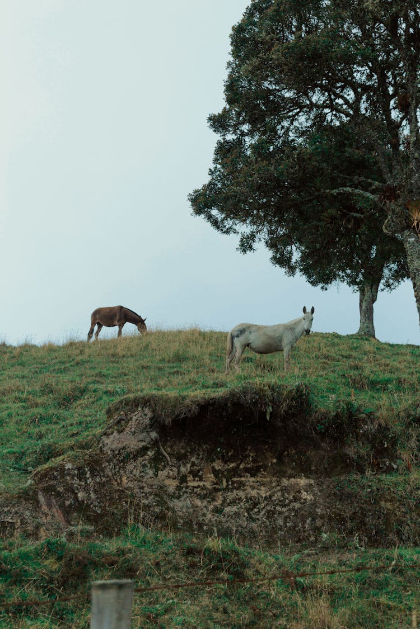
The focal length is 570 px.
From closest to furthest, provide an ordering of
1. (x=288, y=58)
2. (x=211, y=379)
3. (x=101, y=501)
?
(x=101, y=501)
(x=211, y=379)
(x=288, y=58)

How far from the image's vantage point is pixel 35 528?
10258 millimetres

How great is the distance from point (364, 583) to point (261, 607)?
1.87 meters

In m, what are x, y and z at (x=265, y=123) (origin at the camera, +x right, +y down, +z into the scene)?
(2.53, -8.66, 26.08)

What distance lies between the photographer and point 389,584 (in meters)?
9.00

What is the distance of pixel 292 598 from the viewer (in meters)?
8.39

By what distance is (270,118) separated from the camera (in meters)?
26.0

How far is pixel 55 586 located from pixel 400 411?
29.6ft

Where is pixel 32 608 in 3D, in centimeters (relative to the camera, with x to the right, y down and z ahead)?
(-230, 380, 743)

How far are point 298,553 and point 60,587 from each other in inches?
180

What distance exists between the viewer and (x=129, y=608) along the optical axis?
13.0 ft

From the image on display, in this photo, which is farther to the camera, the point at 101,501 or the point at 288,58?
the point at 288,58

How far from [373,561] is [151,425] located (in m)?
5.38

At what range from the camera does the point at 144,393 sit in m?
13.5

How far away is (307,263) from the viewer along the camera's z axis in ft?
102

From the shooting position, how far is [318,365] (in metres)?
19.8

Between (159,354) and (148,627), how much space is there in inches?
636

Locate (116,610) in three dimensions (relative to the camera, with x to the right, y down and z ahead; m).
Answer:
(-0.64, 2.02, 3.92)

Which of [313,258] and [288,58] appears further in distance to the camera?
[313,258]

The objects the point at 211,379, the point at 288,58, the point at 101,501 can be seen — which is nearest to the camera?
the point at 101,501

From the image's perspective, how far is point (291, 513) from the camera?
11672 millimetres

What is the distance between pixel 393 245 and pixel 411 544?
64.7ft

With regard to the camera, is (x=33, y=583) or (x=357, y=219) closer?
(x=33, y=583)
